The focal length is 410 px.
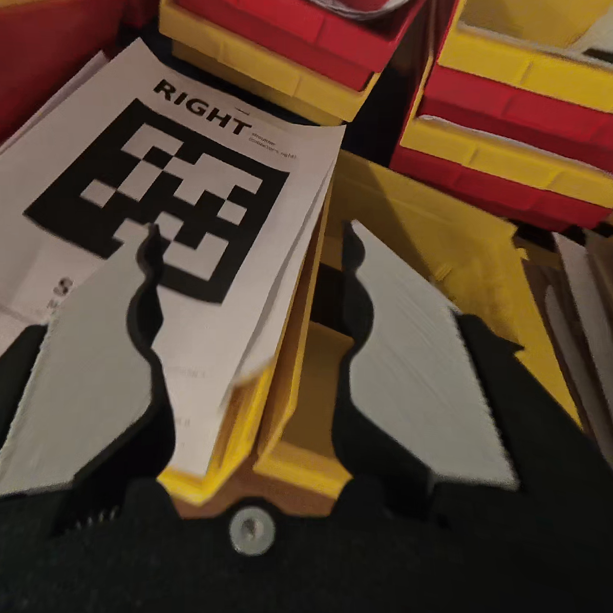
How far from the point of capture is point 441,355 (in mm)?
88

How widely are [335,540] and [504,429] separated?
0.122ft

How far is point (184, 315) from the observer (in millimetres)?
265

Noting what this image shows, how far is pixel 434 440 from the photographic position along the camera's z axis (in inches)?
2.86

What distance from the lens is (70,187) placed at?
0.27 m

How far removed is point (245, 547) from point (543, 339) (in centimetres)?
37.7

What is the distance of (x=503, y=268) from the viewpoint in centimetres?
45.0

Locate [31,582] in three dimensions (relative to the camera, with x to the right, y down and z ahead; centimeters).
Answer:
(-3.2, 3.1, 4.7)

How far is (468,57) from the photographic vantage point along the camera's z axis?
330 mm

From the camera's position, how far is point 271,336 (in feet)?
0.83

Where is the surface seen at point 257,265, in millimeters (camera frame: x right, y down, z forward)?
(-38, -33, 295)

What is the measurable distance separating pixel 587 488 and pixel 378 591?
0.04 m

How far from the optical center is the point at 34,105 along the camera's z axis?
26.3cm

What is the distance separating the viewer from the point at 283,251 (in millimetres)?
301

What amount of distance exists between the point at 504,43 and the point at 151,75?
29.6 centimetres

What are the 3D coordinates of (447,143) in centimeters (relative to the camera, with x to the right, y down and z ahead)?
(12.7, -15.5, 38.7)

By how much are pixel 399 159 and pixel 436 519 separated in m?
0.39
